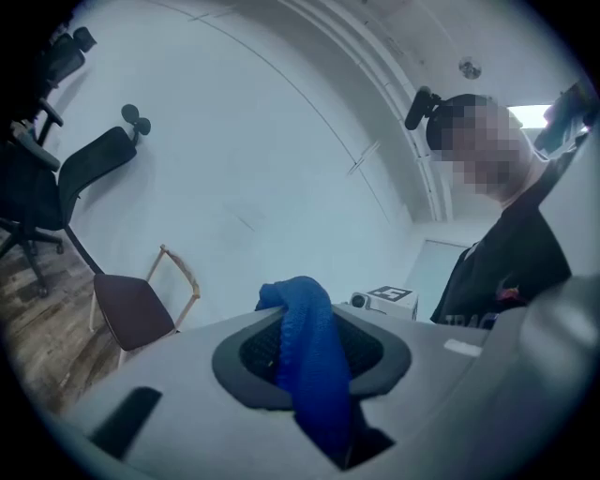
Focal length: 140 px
Which has the lower depth value, the surface at (300, 260) or the surface at (246, 274)?
the surface at (246, 274)

Can you measure the surface at (314, 196) to the surface at (318, 112)? Roughly is fine. Spell it out.
seventy-six centimetres

Work out how far the surface at (314, 196) is from the camera's viewpoint. Roughly is fine. Spell it out.
one hundred eight centimetres

How far away does the surface at (272, 110) sit from the point where this was shot? Roughly is fine. Spell it out.
eighty-three centimetres

Find the depth of the surface at (210, 279). Roughly is fine. Spell it out.
eighty-five centimetres

